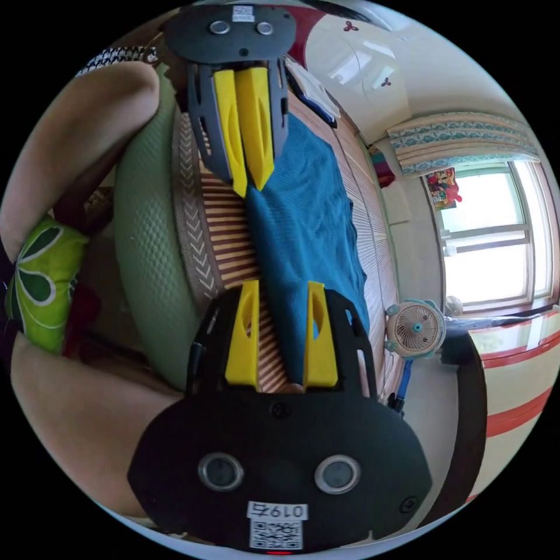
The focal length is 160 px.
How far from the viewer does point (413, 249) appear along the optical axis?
1.68 meters

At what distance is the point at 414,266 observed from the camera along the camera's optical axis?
1720 millimetres

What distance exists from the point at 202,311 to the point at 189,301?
2.1cm

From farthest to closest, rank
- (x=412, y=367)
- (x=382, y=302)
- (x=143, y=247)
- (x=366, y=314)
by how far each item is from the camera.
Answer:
1. (x=412, y=367)
2. (x=382, y=302)
3. (x=366, y=314)
4. (x=143, y=247)

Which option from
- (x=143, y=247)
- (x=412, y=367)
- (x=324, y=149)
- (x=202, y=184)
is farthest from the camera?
(x=412, y=367)

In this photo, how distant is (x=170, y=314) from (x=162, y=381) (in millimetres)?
127

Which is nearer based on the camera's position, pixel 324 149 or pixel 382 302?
pixel 324 149

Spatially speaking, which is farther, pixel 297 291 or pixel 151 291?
pixel 297 291

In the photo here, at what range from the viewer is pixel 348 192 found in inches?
23.27

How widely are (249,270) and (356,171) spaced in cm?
106.2

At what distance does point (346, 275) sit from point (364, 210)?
53.3cm

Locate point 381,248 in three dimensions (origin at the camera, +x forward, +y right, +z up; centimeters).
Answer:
(103.7, 71.9, 24.9)

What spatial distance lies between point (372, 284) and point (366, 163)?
1446 millimetres

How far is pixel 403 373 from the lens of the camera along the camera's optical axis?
1.44 m

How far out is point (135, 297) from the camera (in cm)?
17.2

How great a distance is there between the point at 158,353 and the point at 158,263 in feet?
0.41

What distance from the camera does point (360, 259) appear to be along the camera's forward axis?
589 millimetres

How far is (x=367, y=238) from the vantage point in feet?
2.35

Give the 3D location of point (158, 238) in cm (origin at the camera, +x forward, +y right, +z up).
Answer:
(17.4, -16.0, 5.8)

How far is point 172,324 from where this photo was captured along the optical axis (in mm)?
180

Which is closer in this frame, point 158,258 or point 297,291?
point 158,258

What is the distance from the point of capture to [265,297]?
0.25 metres

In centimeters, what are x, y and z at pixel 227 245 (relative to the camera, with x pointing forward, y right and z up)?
(22.6, -7.8, 5.4)
